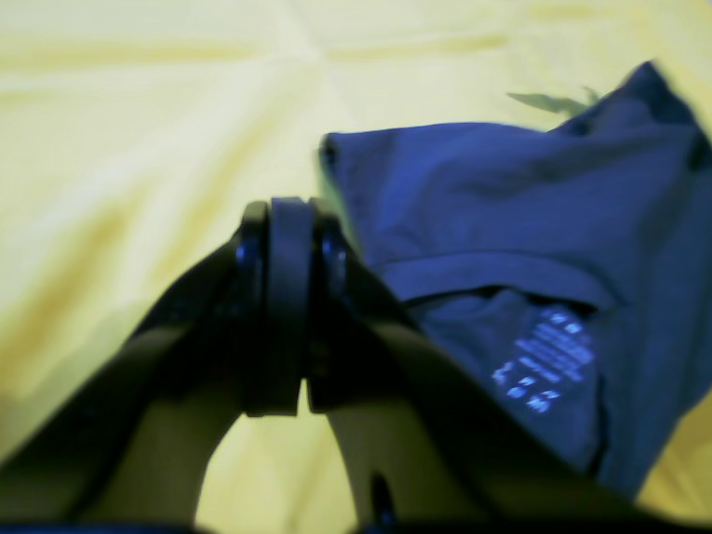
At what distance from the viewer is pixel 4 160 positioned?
8.11 inches

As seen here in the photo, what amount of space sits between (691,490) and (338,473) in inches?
8.29

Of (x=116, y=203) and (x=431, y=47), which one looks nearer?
(x=116, y=203)

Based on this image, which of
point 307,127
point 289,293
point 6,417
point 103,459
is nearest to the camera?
point 103,459

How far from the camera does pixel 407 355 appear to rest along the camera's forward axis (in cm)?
7.4

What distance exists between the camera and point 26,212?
201mm

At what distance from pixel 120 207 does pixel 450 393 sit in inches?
7.82

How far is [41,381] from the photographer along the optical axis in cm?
17.5

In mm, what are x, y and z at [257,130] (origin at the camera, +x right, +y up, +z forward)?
(-55, 75, 274)

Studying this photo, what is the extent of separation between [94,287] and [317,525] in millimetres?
132

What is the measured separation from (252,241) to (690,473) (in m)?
0.31

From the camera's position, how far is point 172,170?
0.788 ft

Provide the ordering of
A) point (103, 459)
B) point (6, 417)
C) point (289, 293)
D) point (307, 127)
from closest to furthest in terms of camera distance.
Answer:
point (103, 459)
point (289, 293)
point (6, 417)
point (307, 127)

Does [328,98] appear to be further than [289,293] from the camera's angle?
Yes

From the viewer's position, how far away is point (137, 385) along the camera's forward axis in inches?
2.48

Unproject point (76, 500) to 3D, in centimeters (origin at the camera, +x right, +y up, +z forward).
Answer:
(-2.8, -2.4, 4.7)

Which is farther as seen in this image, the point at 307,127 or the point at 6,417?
the point at 307,127

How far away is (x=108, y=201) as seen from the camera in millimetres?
219

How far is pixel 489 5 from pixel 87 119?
13.17 inches

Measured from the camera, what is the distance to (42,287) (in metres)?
0.19

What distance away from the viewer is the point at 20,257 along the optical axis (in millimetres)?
191

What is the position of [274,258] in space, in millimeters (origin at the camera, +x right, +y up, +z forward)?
(-16, 2, 95)

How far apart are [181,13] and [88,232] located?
0.16 metres
